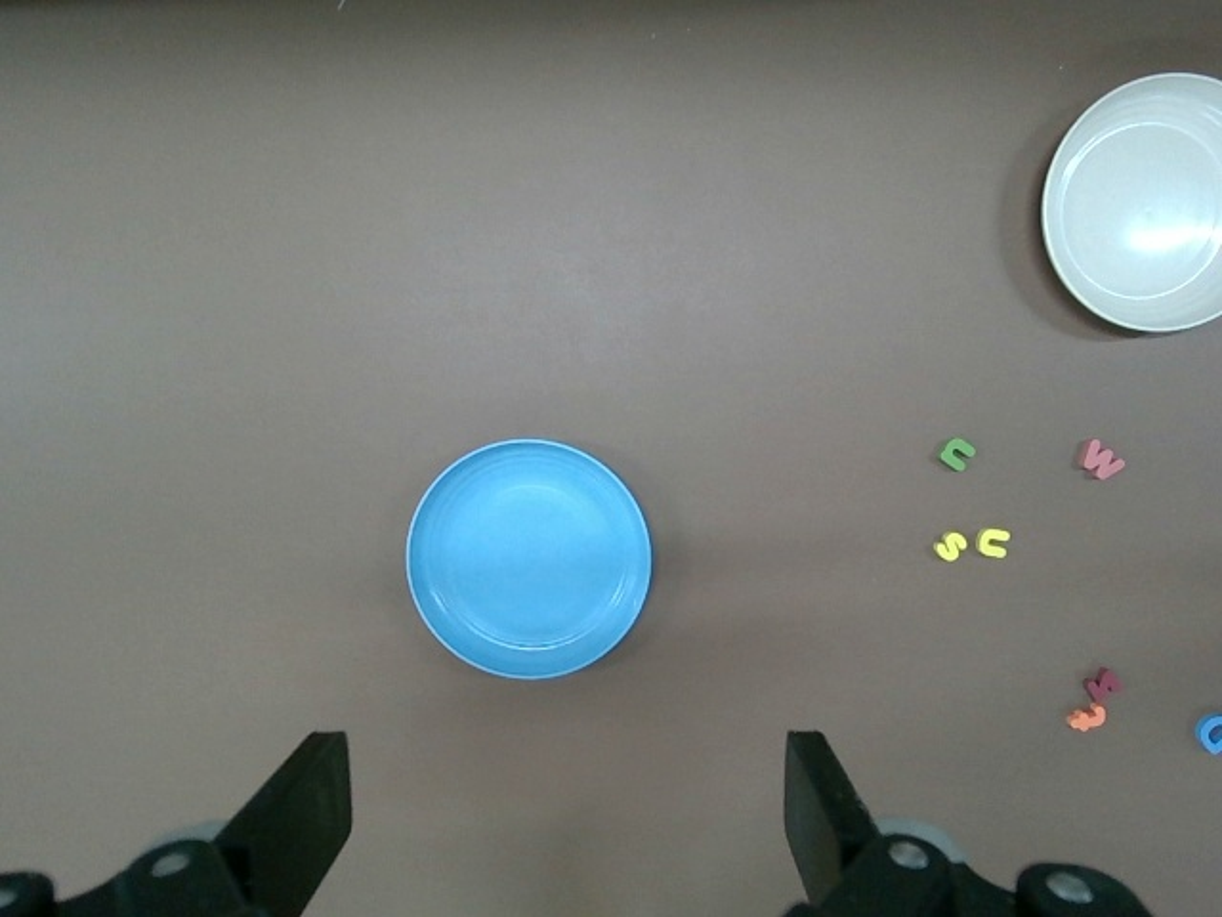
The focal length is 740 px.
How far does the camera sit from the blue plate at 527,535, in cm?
Measured from the camera, the blue plate at 527,535 is 61.6cm away.
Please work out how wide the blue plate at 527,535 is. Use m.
The width across the blue plate at 527,535 works out to 0.197m.
